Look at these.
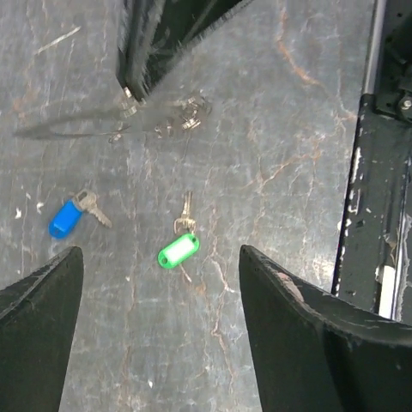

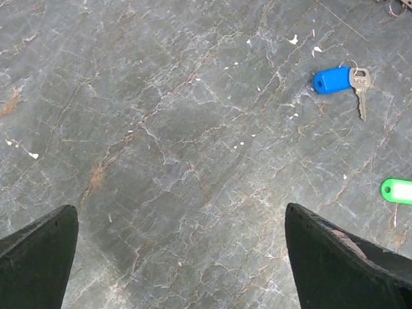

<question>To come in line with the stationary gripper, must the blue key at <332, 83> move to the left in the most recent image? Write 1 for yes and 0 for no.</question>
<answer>1</answer>
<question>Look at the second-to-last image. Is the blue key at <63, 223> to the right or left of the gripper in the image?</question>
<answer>left</answer>
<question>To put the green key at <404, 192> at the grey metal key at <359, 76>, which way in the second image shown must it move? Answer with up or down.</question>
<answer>up</answer>
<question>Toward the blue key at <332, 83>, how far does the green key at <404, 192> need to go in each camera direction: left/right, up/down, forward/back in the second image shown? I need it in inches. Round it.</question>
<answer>left: 3 in, up: 4 in, forward: 0 in</answer>
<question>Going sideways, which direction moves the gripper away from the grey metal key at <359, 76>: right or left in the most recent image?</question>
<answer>left</answer>
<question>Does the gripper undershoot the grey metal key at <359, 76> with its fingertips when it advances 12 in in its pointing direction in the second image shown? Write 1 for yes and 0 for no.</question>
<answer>0</answer>
